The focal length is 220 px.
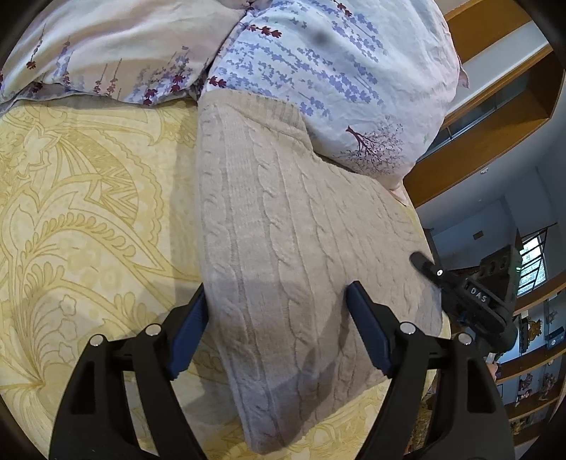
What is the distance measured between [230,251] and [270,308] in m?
0.033

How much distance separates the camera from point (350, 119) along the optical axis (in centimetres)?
21.2

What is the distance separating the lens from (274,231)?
115mm

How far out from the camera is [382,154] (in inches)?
10.52

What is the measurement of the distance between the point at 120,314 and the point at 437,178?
173.9 cm

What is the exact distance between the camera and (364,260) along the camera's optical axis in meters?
0.153

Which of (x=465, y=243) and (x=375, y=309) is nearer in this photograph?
(x=375, y=309)

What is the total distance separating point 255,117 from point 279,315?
0.148m

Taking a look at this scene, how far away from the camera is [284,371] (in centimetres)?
8.7

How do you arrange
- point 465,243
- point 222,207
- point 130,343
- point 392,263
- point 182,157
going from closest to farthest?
point 130,343 → point 222,207 → point 182,157 → point 392,263 → point 465,243

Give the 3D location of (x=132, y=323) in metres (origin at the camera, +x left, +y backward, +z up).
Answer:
(0.080, -0.087, -0.050)

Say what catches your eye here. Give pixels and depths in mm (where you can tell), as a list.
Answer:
- floral pillow (336,71): 168 mm
- yellow bedspread (88,212)

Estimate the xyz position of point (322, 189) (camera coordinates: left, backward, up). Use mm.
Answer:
(-32, -165, 32)

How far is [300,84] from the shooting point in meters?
0.171

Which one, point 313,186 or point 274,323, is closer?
point 274,323

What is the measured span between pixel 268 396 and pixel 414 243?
24.5 cm

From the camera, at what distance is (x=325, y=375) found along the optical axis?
0.315 ft

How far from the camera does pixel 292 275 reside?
10.8cm
